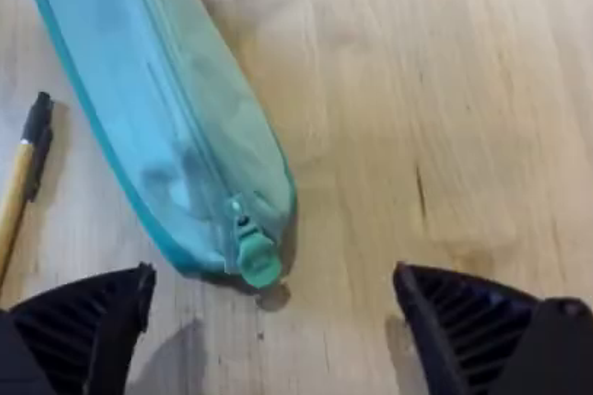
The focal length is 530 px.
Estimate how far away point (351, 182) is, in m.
0.295
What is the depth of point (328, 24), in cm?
32.7
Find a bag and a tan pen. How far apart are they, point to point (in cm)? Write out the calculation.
Bag: at (185, 136), depth ≈ 22.4 cm
Tan pen: at (24, 181), depth ≈ 30.0 cm
Gap in the image plane ≈ 10.4 cm
Depth gap = 30.0 - 22.4 = 7.6 cm
Total distance = √(gap in the image plane² + depth gap²) = √(10.4² + 7.6²) = 12.9 cm
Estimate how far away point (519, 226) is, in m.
0.283
